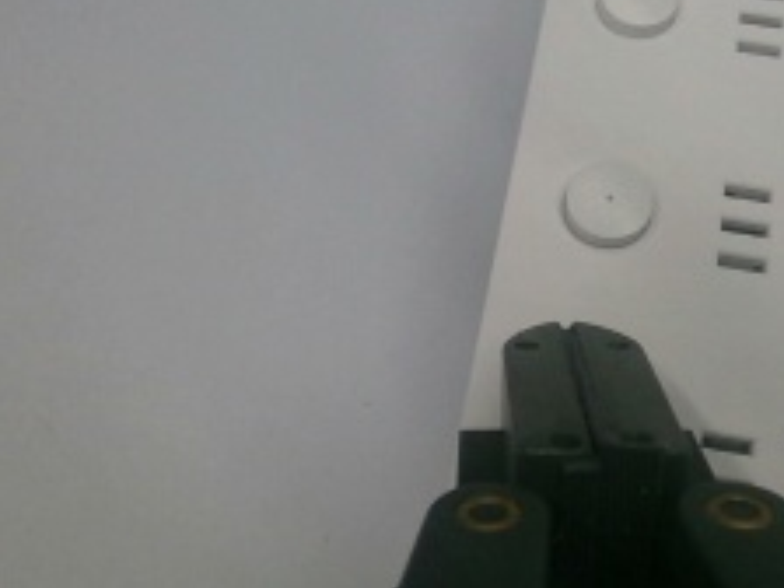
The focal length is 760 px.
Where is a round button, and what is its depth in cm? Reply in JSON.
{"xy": [610, 208], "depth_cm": 12.1}
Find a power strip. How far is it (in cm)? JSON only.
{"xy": [712, 229], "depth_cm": 12.1}
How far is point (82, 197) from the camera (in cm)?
15.9
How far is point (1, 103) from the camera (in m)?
0.168
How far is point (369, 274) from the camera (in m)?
0.153
